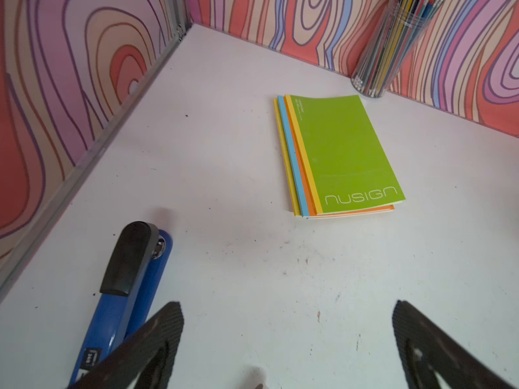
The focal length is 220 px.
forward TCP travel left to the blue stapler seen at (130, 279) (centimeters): 7.8
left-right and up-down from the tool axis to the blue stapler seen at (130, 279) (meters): left by 0.138; down by 0.065
